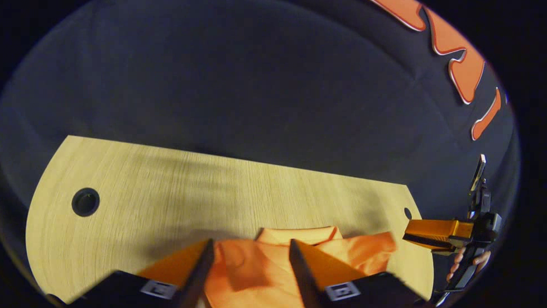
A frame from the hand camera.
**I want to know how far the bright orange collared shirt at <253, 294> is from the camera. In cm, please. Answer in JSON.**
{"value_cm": 16.6}

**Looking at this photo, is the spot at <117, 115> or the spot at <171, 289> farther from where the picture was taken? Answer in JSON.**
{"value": "spot at <117, 115>"}

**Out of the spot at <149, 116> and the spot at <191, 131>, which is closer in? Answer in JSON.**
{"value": "spot at <149, 116>"}

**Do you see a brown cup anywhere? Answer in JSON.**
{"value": false}

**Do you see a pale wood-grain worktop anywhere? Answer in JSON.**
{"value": true}

